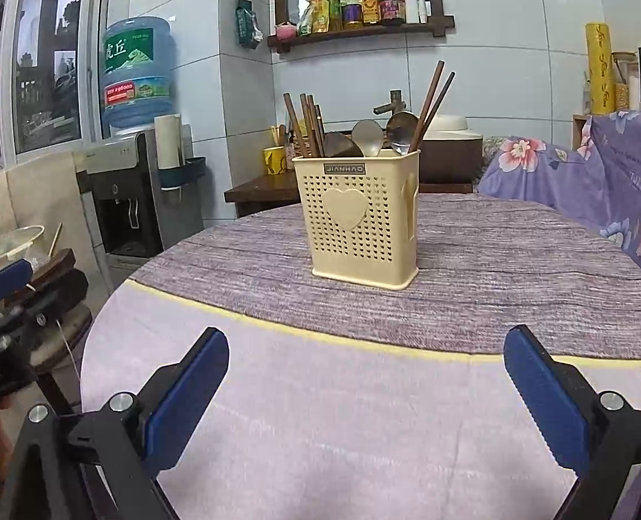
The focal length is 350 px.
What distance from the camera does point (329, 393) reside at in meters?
0.26

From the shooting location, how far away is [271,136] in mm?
1415

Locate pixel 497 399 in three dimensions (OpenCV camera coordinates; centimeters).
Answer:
(12.6, 10.7, 21.6)

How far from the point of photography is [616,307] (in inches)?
10.48

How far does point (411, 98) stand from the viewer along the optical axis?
1234 millimetres

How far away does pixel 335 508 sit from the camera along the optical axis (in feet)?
0.54

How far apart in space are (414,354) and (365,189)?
0.591 ft

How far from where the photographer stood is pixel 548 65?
98.3 cm

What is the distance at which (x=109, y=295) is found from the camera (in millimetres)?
1203

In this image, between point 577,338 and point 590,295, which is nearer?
point 577,338

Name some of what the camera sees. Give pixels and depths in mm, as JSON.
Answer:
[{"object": "cream perforated holder", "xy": [363, 217], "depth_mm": 381}]

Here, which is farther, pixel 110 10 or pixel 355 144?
pixel 110 10

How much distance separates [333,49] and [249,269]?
1.16 meters

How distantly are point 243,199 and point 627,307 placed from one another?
1067mm

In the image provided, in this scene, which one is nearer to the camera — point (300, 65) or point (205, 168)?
point (205, 168)

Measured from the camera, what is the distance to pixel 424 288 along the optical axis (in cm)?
38.8

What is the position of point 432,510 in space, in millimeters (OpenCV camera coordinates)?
(57, 145, 150)

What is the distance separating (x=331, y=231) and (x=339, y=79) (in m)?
1.13
